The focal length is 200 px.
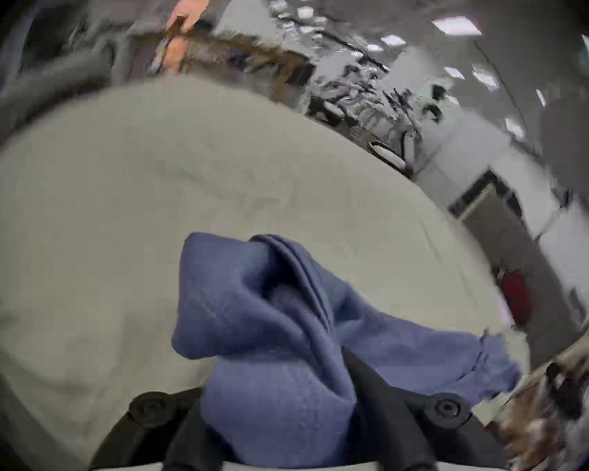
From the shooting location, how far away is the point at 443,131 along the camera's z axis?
2492mm

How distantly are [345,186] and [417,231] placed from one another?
0.813 ft

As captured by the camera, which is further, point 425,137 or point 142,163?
point 425,137

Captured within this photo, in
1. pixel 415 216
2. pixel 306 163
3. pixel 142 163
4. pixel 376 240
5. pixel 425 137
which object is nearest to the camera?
pixel 142 163

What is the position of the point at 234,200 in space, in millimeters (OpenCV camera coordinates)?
(-82, -48, 261)

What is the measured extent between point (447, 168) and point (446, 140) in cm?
56.8

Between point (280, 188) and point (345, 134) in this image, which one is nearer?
point (280, 188)

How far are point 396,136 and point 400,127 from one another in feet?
5.714

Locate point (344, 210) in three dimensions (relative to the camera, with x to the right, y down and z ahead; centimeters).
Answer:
(9.5, -4.7, 36.8)

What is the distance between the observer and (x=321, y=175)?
0.436 meters

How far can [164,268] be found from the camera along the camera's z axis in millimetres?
160

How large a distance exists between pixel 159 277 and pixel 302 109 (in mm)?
4084

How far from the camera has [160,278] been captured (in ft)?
0.502

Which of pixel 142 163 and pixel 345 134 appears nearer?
pixel 142 163

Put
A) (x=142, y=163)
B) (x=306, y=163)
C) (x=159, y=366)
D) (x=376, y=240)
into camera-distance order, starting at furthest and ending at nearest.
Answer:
(x=306, y=163)
(x=376, y=240)
(x=142, y=163)
(x=159, y=366)

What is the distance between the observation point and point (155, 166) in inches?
9.39

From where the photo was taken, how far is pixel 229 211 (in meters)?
0.244

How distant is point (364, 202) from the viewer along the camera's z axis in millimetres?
439

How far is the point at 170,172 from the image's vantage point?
0.802 ft

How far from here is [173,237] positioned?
0.185m

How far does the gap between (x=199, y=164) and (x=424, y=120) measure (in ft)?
8.528

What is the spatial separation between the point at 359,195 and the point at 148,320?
466 mm

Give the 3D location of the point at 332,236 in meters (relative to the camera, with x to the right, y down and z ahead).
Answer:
(0.058, 0.001, 0.298)
